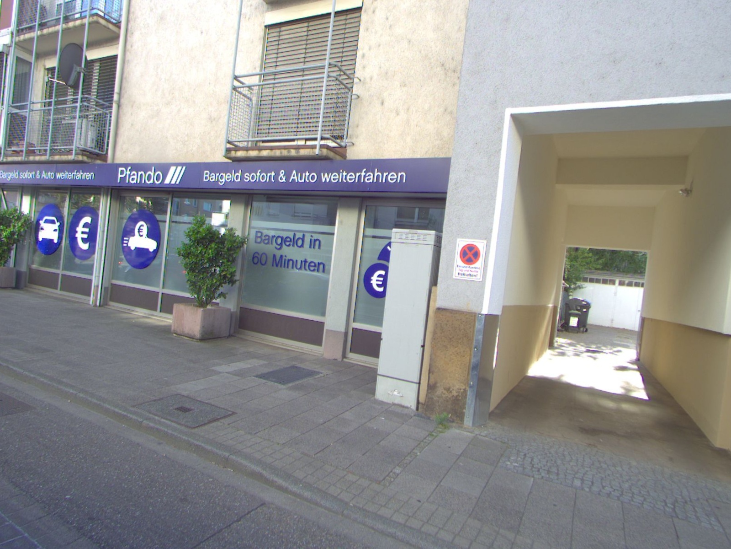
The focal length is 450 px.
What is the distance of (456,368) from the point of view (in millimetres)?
4626

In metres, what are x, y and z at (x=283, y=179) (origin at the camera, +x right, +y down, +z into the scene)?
(-1.26, -1.40, 6.91)

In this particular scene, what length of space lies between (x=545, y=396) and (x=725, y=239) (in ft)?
9.41

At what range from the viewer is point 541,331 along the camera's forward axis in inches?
390

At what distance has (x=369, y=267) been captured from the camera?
6861mm

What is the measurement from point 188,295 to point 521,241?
5987 mm

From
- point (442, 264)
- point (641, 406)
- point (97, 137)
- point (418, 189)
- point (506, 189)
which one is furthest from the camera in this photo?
point (97, 137)

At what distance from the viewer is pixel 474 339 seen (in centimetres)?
457

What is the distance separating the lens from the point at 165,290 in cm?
876

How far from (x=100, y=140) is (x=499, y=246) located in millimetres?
9205

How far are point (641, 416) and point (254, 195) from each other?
655 centimetres

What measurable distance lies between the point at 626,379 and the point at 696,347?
101 inches

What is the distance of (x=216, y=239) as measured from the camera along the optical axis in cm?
725

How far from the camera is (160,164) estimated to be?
841cm

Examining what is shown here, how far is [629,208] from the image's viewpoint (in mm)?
13110

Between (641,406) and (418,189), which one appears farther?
(641,406)

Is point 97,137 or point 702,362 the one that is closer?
point 702,362

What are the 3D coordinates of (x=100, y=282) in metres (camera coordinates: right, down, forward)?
(-5.63, 0.16, 9.40)

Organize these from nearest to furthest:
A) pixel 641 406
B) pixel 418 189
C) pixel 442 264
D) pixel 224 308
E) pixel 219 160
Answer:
pixel 442 264
pixel 418 189
pixel 641 406
pixel 224 308
pixel 219 160

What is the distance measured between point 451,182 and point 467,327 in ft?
4.96

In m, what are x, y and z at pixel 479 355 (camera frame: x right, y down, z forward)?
(1.13, 0.78, 4.52)

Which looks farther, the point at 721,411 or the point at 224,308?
the point at 224,308

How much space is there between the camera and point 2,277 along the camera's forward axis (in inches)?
411
